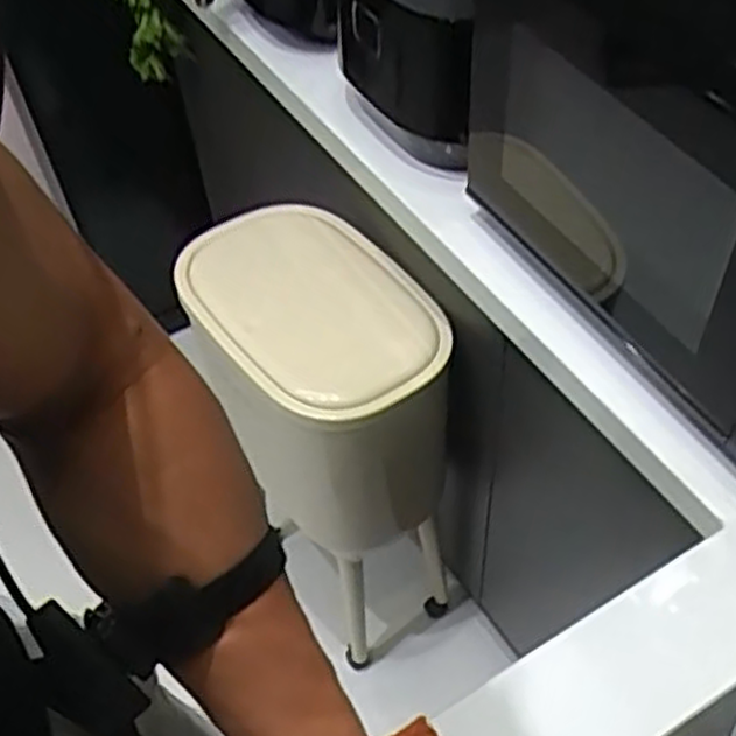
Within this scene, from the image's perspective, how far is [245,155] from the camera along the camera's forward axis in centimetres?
126.9

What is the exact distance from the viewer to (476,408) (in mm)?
1028

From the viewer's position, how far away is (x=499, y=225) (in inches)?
32.82

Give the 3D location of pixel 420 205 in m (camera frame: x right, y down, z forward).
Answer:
(0.052, -0.151, 0.879)

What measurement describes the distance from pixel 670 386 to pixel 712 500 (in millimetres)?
107

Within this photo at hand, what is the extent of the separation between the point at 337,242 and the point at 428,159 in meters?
0.186

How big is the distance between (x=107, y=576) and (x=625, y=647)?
35.7 cm

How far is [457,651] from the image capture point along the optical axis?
4.310 ft

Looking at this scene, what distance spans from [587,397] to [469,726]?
0.304 metres

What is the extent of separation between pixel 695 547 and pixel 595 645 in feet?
0.397

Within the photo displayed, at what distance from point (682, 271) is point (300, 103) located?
18.84 inches

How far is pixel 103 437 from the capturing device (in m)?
0.385

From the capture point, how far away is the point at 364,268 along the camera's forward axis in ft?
3.365

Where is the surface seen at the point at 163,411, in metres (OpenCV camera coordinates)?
(-0.090, 0.021, 0.406)

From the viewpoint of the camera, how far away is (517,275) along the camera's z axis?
0.821 metres

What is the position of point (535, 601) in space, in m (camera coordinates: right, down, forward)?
(0.232, 0.323, 1.183)

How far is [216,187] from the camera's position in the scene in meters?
1.415

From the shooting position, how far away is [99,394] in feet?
1.266

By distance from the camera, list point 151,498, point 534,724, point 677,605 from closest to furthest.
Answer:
point 151,498
point 534,724
point 677,605

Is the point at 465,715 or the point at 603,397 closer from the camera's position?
the point at 465,715

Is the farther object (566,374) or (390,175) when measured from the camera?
(390,175)

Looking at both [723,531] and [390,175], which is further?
[390,175]

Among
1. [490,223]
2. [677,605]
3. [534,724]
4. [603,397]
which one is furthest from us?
[490,223]
